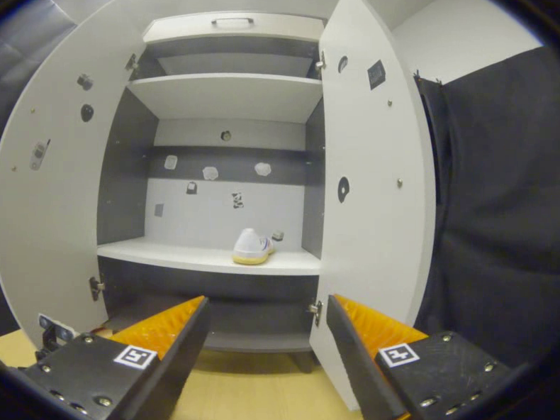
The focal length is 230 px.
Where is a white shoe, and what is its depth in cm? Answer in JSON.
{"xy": [253, 249], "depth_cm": 44.0}
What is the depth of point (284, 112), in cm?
65.7
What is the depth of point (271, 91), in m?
0.527
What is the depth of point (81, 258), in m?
0.326
